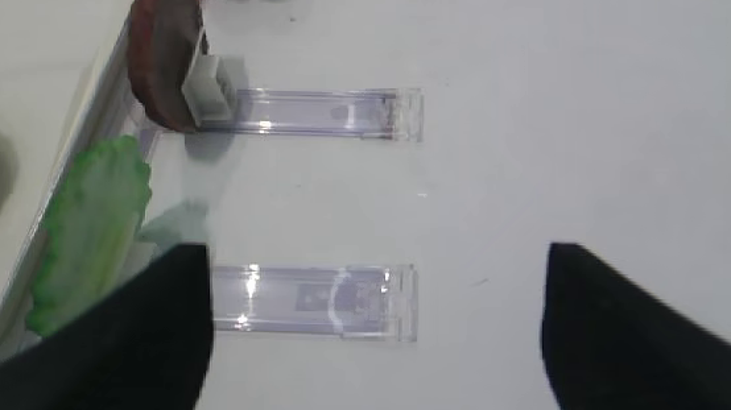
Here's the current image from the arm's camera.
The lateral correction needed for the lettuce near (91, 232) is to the left.
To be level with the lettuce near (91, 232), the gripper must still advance 13.7 cm.
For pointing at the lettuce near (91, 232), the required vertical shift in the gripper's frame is down.
